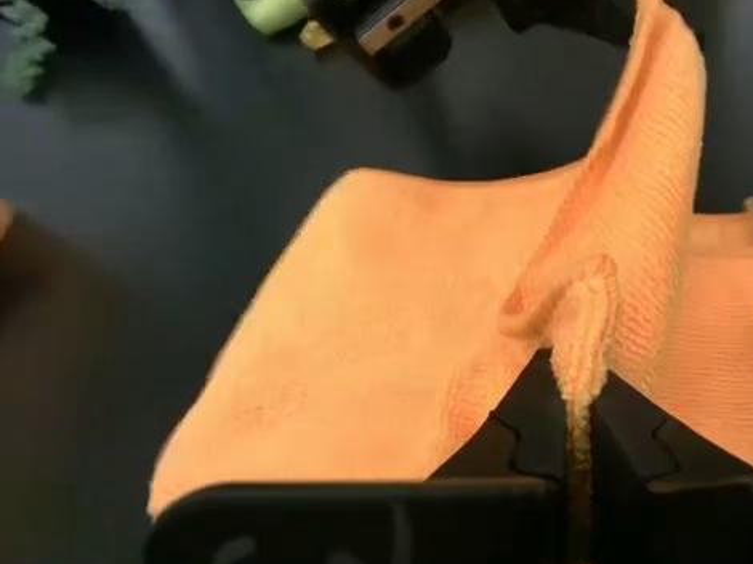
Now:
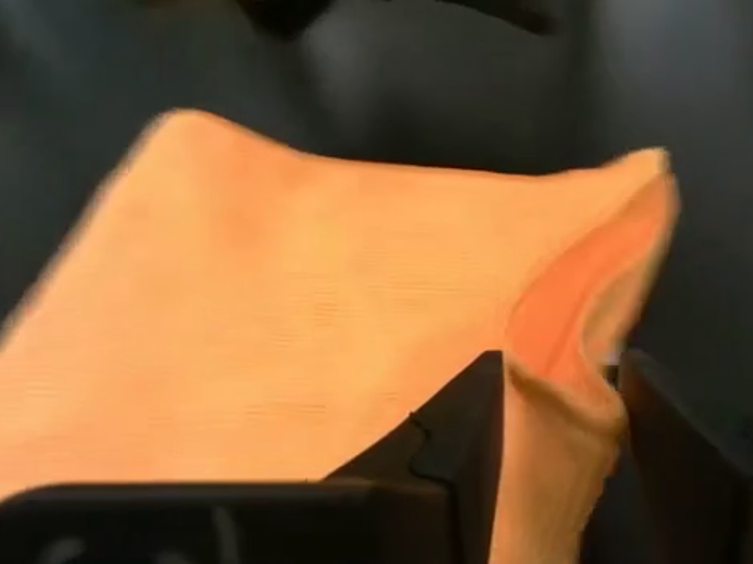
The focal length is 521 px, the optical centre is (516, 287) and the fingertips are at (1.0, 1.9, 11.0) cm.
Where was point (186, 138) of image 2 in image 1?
[350, 192]
